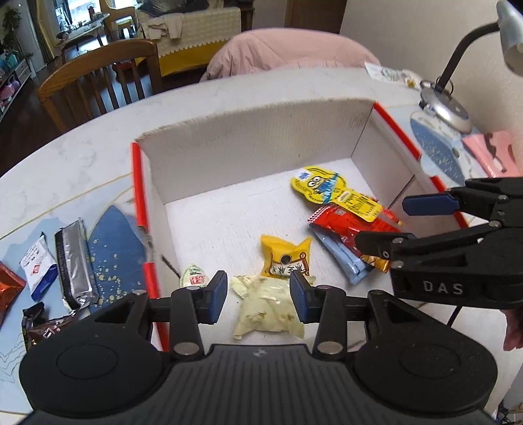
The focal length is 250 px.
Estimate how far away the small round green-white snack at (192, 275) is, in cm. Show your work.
Real size ≈ 2.5 cm
Endpoints: (180, 276), (206, 275)
Apparent size = sqrt((206 - 180)^2 + (276 - 275)^2) = 26 px
Depth = focal length * real size / apparent size = 250 * 2.5 / 26 = 24.0 cm
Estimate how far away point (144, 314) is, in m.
0.079
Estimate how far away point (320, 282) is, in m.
0.250
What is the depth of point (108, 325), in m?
0.062
